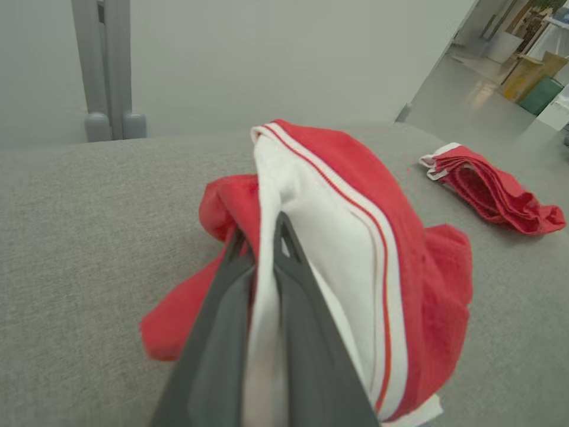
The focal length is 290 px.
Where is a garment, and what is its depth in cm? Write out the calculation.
Position in the image: (488, 187)
Opposite edges: (478, 214), (506, 172)
Size in pixels = sqrt((506 - 478)^2 + (214 - 172)^2) = 50 px
Real size ≈ 5.6 cm
Depth = focal length * real size / size in pixels = 290 * 5.6 / 50 = 32.5 cm
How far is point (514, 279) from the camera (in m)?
0.280
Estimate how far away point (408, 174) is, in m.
0.375
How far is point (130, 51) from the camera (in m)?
0.473
